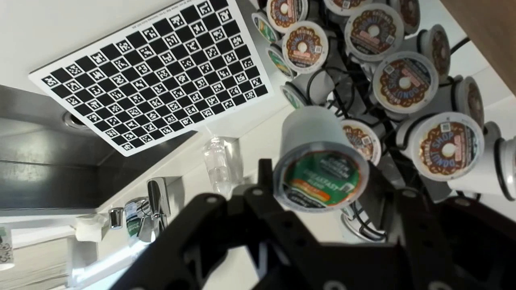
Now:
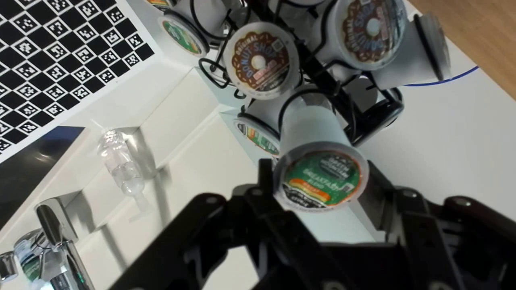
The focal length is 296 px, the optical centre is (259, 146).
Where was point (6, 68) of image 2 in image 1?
[166, 90]
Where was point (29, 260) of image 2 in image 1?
[133, 219]
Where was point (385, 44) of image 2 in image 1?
[457, 164]
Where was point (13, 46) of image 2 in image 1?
[175, 76]
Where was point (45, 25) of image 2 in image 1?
[198, 66]
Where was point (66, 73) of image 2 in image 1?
[201, 98]
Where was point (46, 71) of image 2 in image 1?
[189, 95]
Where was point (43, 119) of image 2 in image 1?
[177, 126]
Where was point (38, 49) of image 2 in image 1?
[189, 80]
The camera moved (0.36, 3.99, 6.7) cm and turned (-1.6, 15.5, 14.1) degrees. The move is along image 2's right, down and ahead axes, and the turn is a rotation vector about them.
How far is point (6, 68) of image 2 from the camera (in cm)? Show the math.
Same point in image 1: (166, 90)
Lens distortion: small
Without the rotation = (166, 90) rotated by (1.6, -15.5, -14.1) degrees = (53, 112)
Parallax in x = 53 - 6 = 47 px
Pixels from centre = 53 - 259 = -206 px
Depth = (focal length * move right - pixels from centre * move ahead) / parallax = (296 * 0.36 - (-206) * 6.7) / 47 = (106.56 - (-1380.2)) / 47 = 1486.76 / 47 = 31.6 cm
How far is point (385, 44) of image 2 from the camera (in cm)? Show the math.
Same point in image 1: (457, 164)
Lens distortion: small
Without the rotation = (457, 164) rotated by (1.6, -15.5, -14.1) degrees = (355, 120)
Parallax in y = 120 - 44 = 76 px
Pixels from centre = 120 - 146 = -26 px
Depth = (focal length * move down - pixels from centre * move ahead) / parallax = (296 * 3.99 - (-26) * 6.7) / 76 = (1181.04 - (-174.2)) / 76 = 1355.24 / 76 = 17.8 cm
